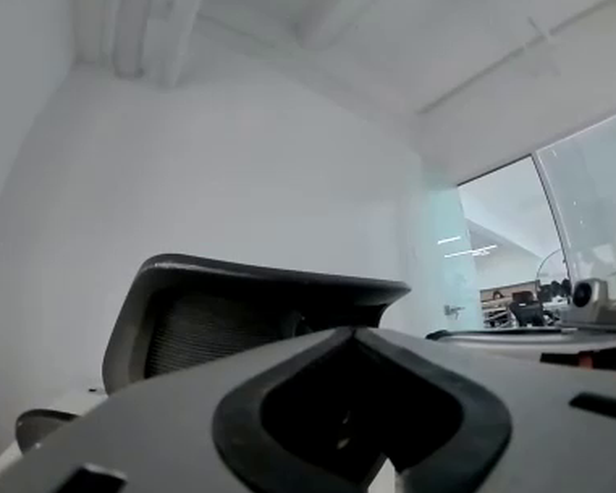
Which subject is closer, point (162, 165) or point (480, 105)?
point (162, 165)

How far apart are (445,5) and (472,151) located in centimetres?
169.4

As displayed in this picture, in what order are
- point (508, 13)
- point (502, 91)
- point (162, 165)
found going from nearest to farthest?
1. point (162, 165)
2. point (508, 13)
3. point (502, 91)

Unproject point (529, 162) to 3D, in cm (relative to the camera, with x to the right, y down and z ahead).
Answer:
(242.8, -88.5, 191.4)

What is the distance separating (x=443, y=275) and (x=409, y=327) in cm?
64.7

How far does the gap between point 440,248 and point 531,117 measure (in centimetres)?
186.1

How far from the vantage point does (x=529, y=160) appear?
191.0 centimetres

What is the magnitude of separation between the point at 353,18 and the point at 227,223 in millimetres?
2476

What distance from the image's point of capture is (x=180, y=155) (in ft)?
3.861

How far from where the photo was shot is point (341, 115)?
1900 mm

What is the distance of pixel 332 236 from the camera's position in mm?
1549

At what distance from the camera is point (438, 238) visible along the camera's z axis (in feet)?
6.759

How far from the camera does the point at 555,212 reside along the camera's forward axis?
1.609 meters

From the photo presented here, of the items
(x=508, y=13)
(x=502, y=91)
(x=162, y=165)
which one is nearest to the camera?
(x=162, y=165)

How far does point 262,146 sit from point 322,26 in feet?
5.411

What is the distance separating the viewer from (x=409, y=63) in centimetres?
229.7

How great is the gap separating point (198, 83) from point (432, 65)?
269.6 centimetres

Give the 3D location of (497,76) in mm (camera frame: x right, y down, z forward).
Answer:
(2287, -2088, 2002)

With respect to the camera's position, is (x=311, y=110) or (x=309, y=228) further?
(x=311, y=110)

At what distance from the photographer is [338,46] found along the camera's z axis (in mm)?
2243

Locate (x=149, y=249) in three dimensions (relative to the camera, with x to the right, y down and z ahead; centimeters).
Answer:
(-70.4, 2.8, 103.0)

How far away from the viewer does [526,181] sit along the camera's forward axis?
195.8 cm

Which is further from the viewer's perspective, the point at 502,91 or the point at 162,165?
the point at 502,91
